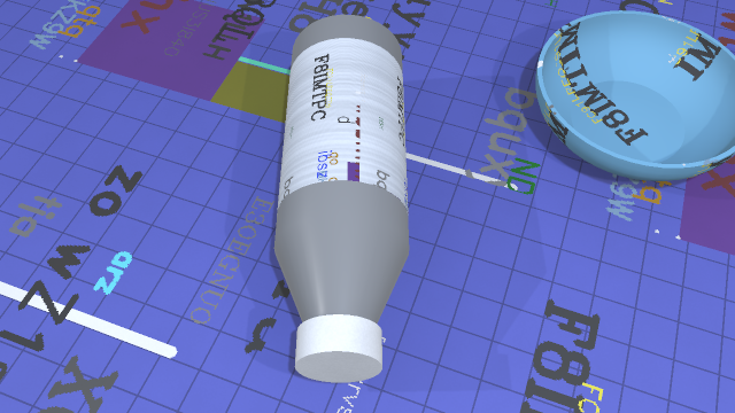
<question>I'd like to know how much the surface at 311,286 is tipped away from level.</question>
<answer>42 degrees</answer>
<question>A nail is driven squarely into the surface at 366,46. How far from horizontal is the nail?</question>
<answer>69 degrees</answer>
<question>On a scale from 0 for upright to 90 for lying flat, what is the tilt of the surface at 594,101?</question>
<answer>90 degrees</answer>
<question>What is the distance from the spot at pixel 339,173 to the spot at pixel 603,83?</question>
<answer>6.6 inches</answer>
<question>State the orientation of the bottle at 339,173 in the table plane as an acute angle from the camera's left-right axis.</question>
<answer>90 degrees</answer>
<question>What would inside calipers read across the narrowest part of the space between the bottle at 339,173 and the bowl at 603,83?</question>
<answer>2.4 inches</answer>
